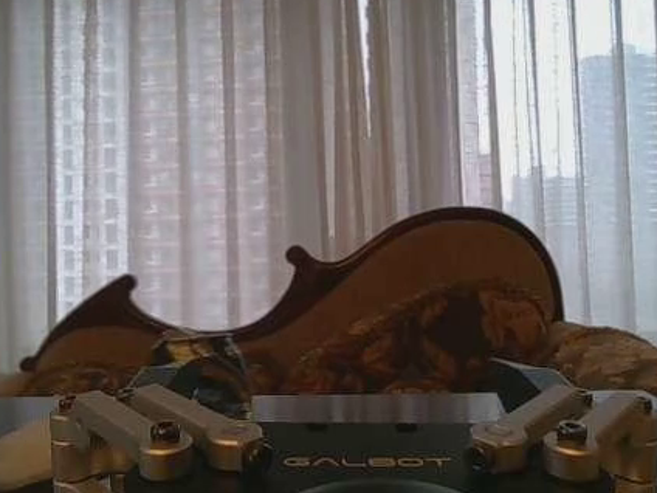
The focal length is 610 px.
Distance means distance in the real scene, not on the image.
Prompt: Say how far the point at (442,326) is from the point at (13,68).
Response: about 2.14 meters

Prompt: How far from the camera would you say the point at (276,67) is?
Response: about 2.51 meters

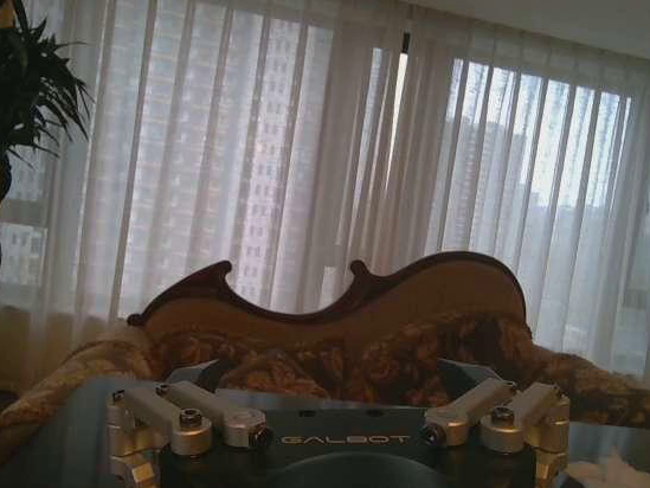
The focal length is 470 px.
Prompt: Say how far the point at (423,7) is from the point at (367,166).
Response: about 0.93 meters

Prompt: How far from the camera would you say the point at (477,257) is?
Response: about 2.04 meters

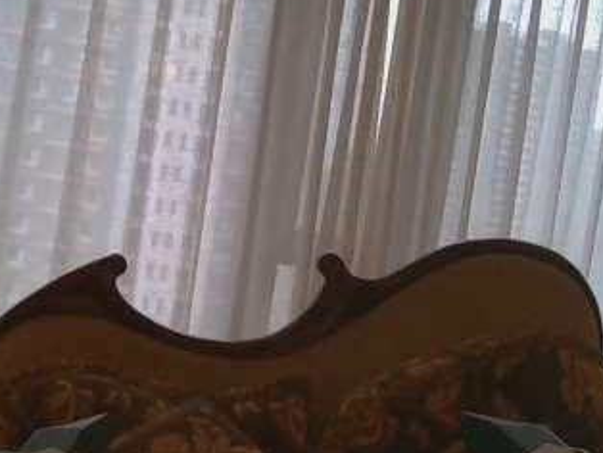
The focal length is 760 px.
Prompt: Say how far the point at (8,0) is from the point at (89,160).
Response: about 0.55 meters

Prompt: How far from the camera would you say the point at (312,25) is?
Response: about 2.54 meters

